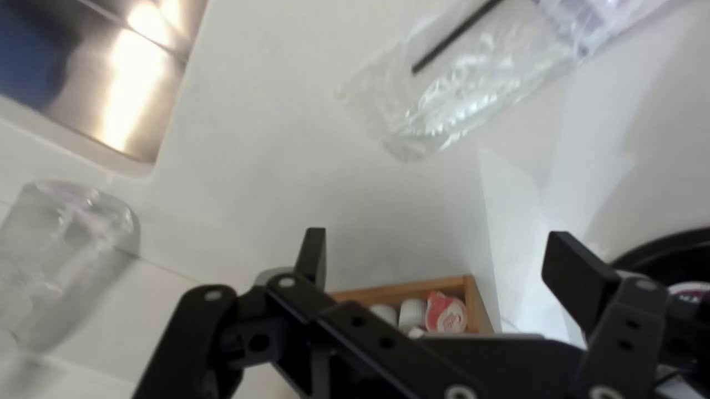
- Checking: how far is the spot at (20, 147) from my camera right now?
- 11.7 inches.
- How far away does the spot at (159, 355) sit from the point where this was shot?
- 3.4 inches.
- Give me the range from the camera to the spot at (470, 146).
- 9.8 inches.
- Is the spot at (536, 170) farther from the camera than the round pod at (447, 315), or is it the other way around?
- The round pod at (447, 315).
- How far would I have to move to get from the spot at (536, 170) to the round pod at (447, 315) in a straight line?
- 5.4 inches.
